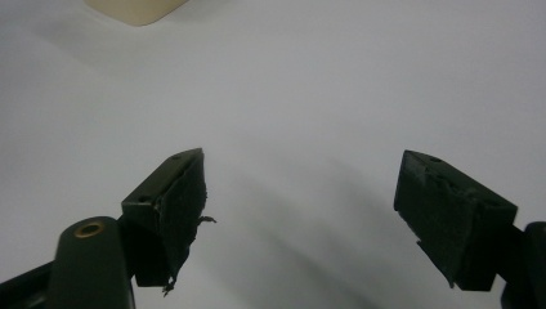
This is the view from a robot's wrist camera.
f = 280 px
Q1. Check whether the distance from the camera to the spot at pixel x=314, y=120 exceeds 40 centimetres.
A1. No.

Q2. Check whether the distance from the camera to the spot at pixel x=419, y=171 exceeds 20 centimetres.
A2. No.

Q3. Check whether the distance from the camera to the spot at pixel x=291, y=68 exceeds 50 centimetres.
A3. No.

